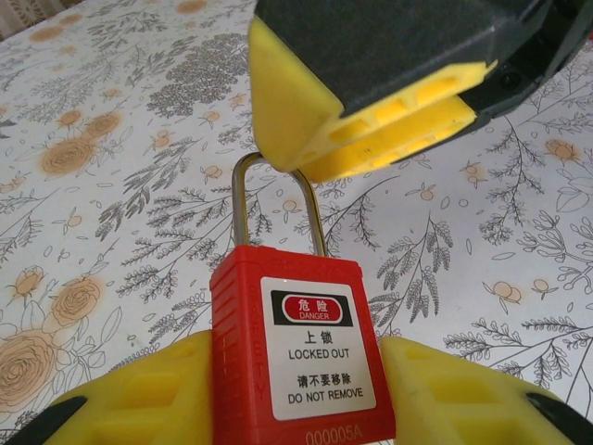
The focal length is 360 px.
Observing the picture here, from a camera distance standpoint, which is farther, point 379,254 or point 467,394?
point 379,254

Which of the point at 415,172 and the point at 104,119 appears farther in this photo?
the point at 104,119

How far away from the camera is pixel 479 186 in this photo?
235mm

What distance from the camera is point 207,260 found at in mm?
217

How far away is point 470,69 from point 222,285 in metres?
0.076

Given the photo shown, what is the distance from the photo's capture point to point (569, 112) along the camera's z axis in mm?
273

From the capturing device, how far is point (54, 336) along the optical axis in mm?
195

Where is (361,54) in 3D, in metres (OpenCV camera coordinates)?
(0.013, -0.035, 0.075)

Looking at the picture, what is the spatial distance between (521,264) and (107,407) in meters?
0.207

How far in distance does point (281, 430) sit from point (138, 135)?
0.288 m

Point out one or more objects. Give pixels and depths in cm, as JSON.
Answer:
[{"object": "red padlock", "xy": [301, 352], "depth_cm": 8.0}]

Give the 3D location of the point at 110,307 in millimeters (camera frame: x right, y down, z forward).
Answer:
(-107, 48, 203)

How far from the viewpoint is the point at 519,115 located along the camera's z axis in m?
0.275

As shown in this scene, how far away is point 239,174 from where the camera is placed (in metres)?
0.118

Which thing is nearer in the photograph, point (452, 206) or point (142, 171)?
point (452, 206)

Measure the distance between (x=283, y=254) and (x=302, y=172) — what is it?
5.6 centimetres

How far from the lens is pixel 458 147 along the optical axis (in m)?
0.259

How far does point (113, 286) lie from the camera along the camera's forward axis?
211 millimetres
